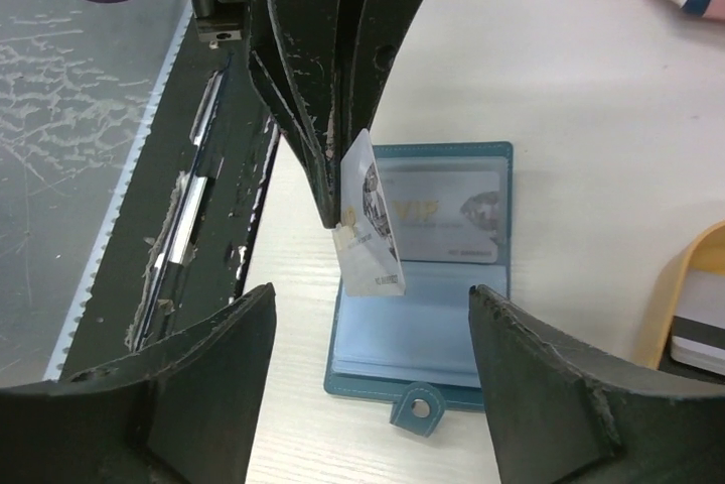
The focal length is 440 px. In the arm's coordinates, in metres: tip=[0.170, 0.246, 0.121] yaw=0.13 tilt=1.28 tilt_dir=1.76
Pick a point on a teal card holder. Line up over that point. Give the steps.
Teal card holder: pixel (400, 355)
Spot straight below the gripper: (377, 302)
Gap right in the picture ≈ -0.004 m
Gap up in the picture ≈ -0.007 m
Picture right, in the arm's axes = (cos(yaw), sin(yaw)) = (cos(0.13), sin(0.13)) = (0.992, 0.130)
Picture up, in the arm's axes = (-sin(yaw), cos(yaw)) = (-0.130, 0.992)
Move = gap right × picture right + gap up × picture up = -0.004 × (0.992, 0.130) + (-0.007) × (-0.130, 0.992) = (-0.003, -0.007) m
New position = tip + move = (0.170, 0.246) + (-0.003, -0.007) = (0.167, 0.239) m
Distance to move = √((-0.003)² + (-0.007)²) = 0.008 m
Lined up before moving (within 0.02 m)? 0.008 < 0.02, so yes
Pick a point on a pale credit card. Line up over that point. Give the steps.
Pale credit card: pixel (444, 207)
Spot straight below the gripper: (377, 302)
Gap right in the picture ≈ 0.026 m
Gap up in the picture ≈ 0.078 m
Picture right, in the arm's axes = (cos(yaw), sin(yaw)) = (cos(0.13), sin(0.13)) = (0.992, 0.130)
Picture up, in the arm's axes = (-sin(yaw), cos(yaw)) = (-0.130, 0.992)
Move = gap right × picture right + gap up × picture up = 0.026 × (0.992, 0.130) + 0.078 × (-0.130, 0.992) = (0.016, 0.081) m
New position = tip + move = (0.170, 0.246) + (0.016, 0.081) = (0.186, 0.327) m
Distance to move = √(0.016² + 0.081²) = 0.083 m
Lined up before moving (within 0.02 m)? 0.083 ≥ 0.02, so no
